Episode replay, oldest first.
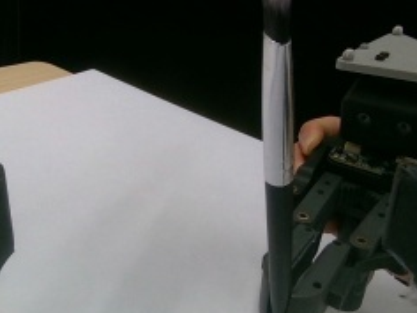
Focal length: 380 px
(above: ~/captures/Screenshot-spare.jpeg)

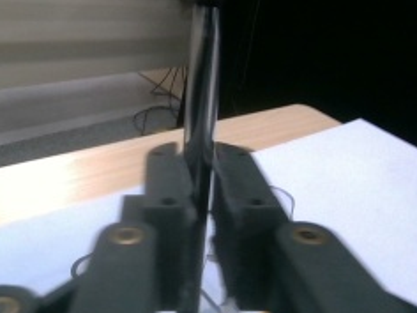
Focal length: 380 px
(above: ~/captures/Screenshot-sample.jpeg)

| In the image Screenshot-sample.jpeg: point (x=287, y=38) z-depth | 1.43 meters |
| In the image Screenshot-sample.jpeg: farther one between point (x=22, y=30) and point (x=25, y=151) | Point (x=25, y=151) |
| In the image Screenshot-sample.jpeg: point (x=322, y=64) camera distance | 1.35 meters |
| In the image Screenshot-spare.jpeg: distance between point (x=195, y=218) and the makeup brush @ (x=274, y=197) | 0.24 meters |
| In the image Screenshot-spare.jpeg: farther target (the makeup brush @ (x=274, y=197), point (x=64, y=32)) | Point (x=64, y=32) |
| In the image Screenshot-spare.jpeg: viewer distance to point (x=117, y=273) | 0.25 meters |
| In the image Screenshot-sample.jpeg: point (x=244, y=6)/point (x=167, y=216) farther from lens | Point (x=244, y=6) |
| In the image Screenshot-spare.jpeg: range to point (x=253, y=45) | 1.10 meters |
